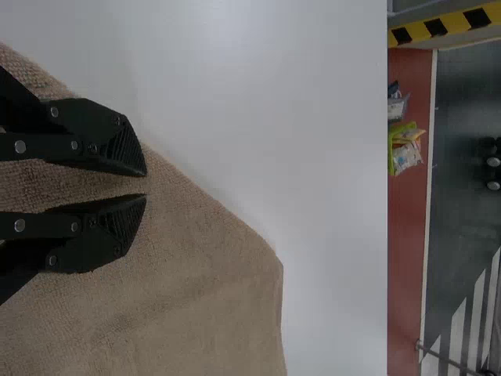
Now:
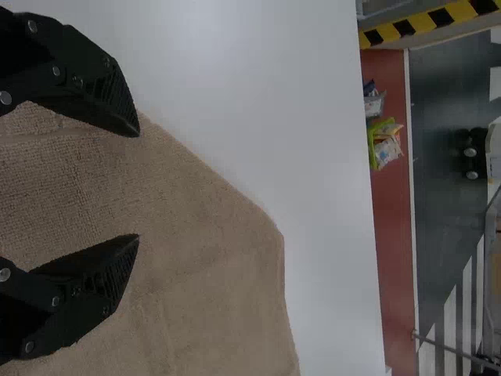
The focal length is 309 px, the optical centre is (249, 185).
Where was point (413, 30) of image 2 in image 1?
[445, 31]
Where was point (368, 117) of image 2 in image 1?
[389, 120]
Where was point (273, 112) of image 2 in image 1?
[282, 122]
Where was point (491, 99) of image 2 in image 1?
out of view
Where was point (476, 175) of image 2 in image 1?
[498, 185]
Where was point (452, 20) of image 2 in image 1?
[489, 22]
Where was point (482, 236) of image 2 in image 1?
[498, 249]
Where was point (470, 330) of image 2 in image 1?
[478, 344]
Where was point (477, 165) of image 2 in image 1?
[499, 175]
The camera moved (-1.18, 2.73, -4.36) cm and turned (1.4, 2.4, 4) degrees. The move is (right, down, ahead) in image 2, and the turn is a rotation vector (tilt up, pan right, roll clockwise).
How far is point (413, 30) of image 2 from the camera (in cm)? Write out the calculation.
Match in image 1: (445, 31)
Lens distortion: small
Without the rotation = (445, 31) rotated by (-1.4, -2.4, -4) degrees = (415, 32)
Parallax in x = 415 - 413 = 2 px, too small to triangulate
Depth ≈ 178.9 cm
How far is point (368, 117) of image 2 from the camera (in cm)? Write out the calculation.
Match in image 1: (389, 120)
Lens distortion: small
Without the rotation = (389, 120) rotated by (-1.4, -2.4, -4) degrees = (369, 120)
Parallax in y = 120 - 117 = 3 px, too small to triangulate
Depth ≈ 200.8 cm
